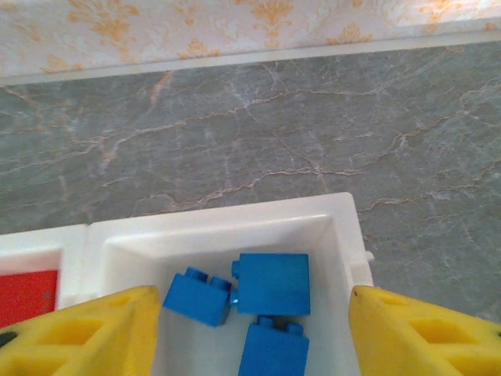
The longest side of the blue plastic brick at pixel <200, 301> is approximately 0.03 m.
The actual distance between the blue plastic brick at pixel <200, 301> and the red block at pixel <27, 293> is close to 0.10 m.
